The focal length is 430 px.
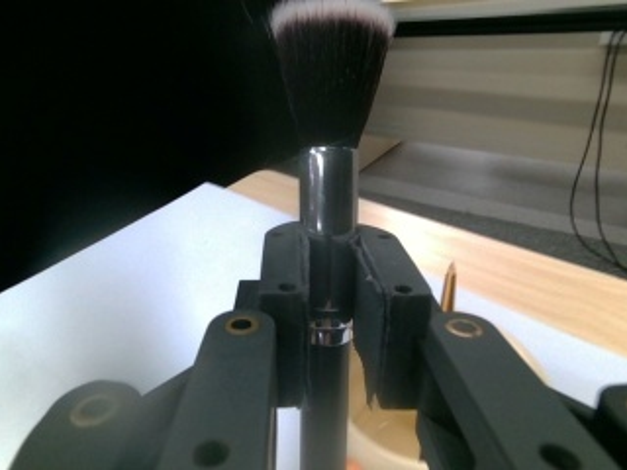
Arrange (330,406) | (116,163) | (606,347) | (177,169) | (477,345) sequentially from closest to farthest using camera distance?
1. (477,345)
2. (330,406)
3. (606,347)
4. (116,163)
5. (177,169)

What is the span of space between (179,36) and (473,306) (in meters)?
0.849

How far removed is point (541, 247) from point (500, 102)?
0.497m

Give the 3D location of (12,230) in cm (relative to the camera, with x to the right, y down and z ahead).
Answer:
(-56.4, -0.9, 75.9)

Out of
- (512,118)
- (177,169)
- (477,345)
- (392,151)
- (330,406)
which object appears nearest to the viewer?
(477,345)

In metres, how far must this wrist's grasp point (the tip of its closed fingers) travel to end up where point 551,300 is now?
0.321

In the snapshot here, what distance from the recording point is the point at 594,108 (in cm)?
122.6

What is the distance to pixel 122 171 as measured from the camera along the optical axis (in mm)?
881

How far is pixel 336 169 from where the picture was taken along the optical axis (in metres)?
0.093

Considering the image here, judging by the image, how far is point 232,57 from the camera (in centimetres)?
101.6

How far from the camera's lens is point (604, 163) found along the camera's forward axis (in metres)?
1.291

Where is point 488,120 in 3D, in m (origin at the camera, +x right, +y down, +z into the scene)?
(0.581, -0.382, 1.447)

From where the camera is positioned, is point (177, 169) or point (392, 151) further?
point (392, 151)

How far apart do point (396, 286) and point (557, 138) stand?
58.22 inches

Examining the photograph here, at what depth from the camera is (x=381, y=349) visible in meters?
0.079

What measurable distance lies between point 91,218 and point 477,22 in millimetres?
928

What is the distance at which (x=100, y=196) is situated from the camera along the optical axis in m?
0.863

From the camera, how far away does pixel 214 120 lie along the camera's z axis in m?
1.020

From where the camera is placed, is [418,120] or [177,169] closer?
[177,169]

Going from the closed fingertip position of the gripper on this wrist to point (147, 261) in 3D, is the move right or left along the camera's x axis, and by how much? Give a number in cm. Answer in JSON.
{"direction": "left", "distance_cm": 19.1}

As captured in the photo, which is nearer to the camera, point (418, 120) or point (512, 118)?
point (512, 118)

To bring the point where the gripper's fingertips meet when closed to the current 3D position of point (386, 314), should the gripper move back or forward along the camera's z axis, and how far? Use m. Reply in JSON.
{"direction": "back", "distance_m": 0.036}

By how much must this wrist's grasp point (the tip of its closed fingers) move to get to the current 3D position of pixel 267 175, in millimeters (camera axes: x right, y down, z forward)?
(-75, -102, 550)

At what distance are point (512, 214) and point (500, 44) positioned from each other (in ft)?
1.995

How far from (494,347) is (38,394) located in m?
0.385

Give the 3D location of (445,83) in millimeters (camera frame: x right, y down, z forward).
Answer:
(449, -519, 1477)

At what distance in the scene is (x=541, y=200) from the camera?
1603 millimetres
